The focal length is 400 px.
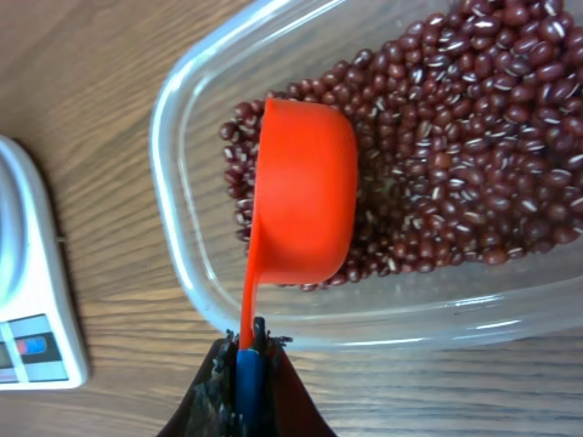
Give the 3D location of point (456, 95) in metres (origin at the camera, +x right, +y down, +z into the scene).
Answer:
(0.059, -0.045, 0.147)

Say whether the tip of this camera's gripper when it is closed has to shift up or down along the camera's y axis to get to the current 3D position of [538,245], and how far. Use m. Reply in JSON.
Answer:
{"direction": "up", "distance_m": 0.026}

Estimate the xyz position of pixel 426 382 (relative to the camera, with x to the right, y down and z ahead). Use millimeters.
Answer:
(63, 77, 188)

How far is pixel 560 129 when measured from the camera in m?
0.13

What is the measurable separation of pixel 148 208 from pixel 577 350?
236 millimetres

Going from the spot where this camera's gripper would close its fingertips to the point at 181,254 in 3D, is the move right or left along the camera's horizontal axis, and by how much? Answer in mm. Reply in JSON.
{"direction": "left", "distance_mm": 35}

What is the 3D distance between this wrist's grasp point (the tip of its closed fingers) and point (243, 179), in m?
0.10

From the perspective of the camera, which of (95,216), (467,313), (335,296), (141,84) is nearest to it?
(467,313)

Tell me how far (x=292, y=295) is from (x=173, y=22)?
0.18 metres

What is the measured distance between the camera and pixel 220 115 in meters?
0.23

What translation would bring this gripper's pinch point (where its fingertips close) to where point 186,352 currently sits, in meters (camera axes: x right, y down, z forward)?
(-0.061, 0.053, 0.158)

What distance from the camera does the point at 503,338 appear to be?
173mm

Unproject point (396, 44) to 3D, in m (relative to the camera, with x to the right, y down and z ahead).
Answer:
(0.039, -0.066, 0.152)

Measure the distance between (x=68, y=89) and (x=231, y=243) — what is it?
7.27 inches

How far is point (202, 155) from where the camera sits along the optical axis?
23.6 cm

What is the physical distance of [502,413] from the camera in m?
0.18

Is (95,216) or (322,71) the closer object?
(322,71)

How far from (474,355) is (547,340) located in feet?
0.09

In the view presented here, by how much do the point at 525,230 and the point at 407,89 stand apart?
0.215ft

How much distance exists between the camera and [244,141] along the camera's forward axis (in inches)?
6.92

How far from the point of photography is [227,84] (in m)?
0.22

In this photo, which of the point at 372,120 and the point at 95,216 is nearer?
the point at 372,120

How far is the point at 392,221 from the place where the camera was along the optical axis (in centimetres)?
16.7

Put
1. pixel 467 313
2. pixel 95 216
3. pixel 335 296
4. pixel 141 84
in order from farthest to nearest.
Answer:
1. pixel 95 216
2. pixel 141 84
3. pixel 335 296
4. pixel 467 313

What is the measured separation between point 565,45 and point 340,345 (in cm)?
15.4

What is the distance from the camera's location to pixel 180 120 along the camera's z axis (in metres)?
0.15

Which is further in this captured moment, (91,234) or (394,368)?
(91,234)
